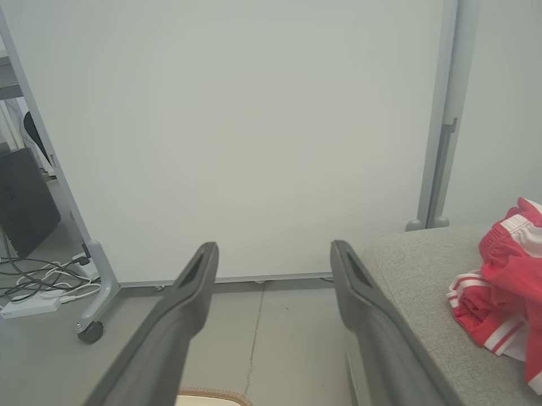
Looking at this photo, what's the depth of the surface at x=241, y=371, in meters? around 0.644 m
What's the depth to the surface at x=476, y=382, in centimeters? around 24.1 cm
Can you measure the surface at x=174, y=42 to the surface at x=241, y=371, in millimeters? around 762 mm
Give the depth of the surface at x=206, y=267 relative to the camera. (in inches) around 3.7 in
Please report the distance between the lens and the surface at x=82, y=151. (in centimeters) around 71.3 cm
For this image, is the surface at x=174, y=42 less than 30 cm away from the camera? nope
